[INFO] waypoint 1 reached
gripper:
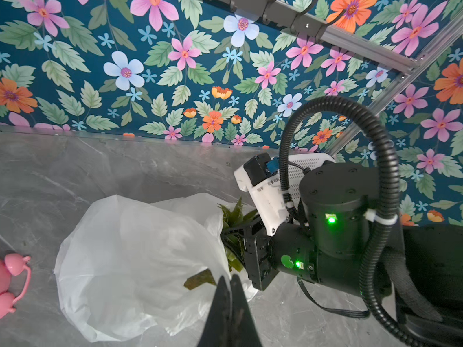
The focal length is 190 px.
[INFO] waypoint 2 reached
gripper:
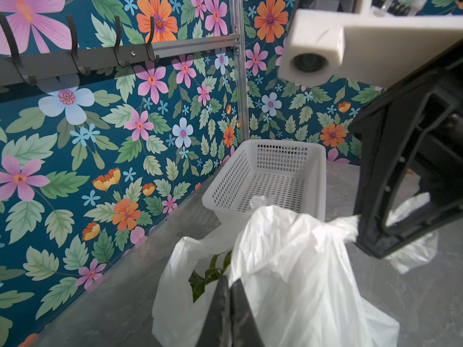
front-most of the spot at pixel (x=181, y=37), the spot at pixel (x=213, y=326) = the spot at pixel (x=213, y=326)
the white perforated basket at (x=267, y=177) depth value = 69 cm
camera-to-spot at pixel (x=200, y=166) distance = 69 cm
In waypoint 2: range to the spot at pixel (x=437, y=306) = 33 cm
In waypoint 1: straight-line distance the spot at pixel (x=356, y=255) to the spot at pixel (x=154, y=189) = 48 cm
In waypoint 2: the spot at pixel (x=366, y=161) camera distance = 11 cm
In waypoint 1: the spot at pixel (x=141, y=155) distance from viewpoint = 58 cm
